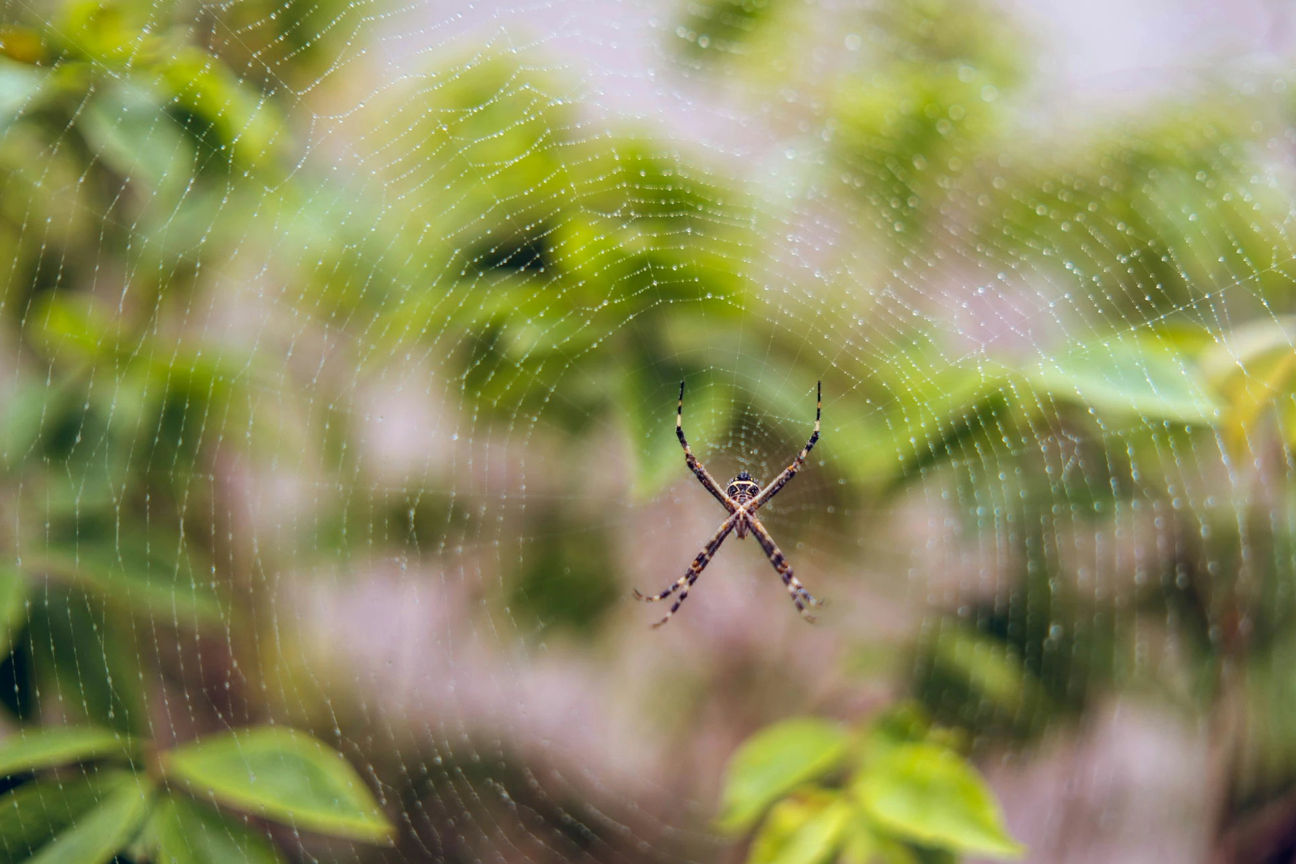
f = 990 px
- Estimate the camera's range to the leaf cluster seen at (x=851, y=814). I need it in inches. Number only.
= 9
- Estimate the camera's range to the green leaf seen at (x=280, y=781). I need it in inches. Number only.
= 8
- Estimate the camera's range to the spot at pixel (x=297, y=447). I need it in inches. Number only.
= 11
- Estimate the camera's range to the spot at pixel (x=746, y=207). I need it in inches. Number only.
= 11
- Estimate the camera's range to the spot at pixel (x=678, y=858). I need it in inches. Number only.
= 14
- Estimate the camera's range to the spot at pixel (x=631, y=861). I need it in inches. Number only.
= 13
